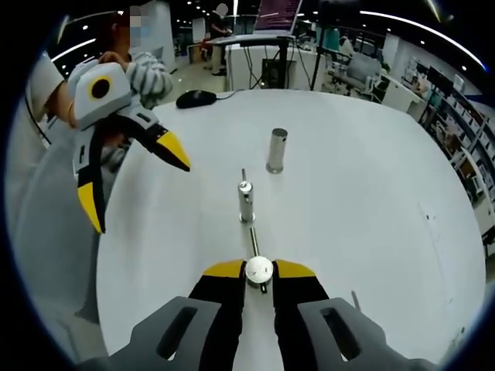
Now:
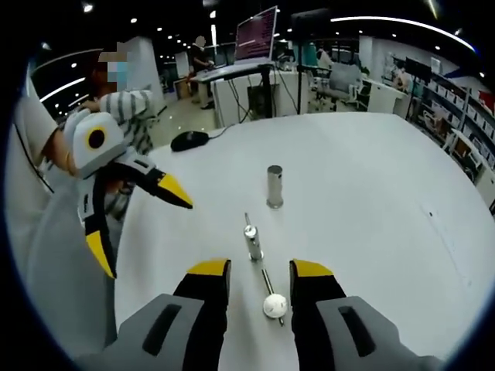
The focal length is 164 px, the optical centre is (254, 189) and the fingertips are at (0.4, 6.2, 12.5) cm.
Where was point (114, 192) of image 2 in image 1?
[113, 145]
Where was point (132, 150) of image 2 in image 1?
[137, 103]
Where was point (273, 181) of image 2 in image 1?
[276, 144]
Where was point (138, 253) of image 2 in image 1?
[129, 208]
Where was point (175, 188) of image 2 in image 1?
[174, 147]
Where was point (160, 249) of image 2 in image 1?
[151, 205]
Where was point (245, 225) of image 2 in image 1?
[241, 180]
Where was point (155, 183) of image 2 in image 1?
[154, 139]
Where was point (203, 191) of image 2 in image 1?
[203, 151]
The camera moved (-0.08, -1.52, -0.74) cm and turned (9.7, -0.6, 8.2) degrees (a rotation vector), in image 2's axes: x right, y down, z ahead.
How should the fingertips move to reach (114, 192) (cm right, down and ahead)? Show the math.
In image 1: (113, 145)
Lens distortion: too large to triangulate
Estimated depth ≈ 18.3 cm
Right of the camera ≈ -21.5 cm
Down from the camera ≈ 0.4 cm
From the fingertips = (right, down, depth) - fingertips = (-21.5, 0.4, 18.3) - (0.4, 6.2, 12.5) = (-21.9, -5.8, 5.8) cm
Between the fingers? no
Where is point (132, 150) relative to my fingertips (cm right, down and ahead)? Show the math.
In image 1: (137, 103)
Lens distortion: too large to triangulate
Estimated depth ≈ 17.5 cm
Right of the camera ≈ -16.8 cm
Down from the camera ≈ -5.4 cm
From the fingertips = (right, down, depth) - fingertips = (-16.8, -5.4, 17.5) - (0.4, 6.2, 12.5) = (-17.2, -11.6, 5.0) cm
Between the fingers? no
